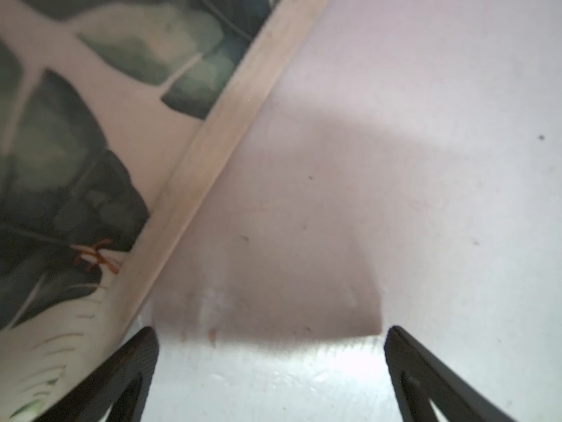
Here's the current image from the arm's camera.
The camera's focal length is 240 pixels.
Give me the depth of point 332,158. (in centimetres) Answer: 9.2 cm.
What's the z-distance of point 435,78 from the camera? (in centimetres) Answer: 9.0 cm from the camera.
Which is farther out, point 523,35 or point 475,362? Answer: Point 475,362.
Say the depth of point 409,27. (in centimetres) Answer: Roughly 8.7 cm from the viewpoint.
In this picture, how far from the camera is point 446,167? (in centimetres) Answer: Somewhere near 9.6 cm.
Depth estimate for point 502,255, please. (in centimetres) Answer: Around 10.4 cm.
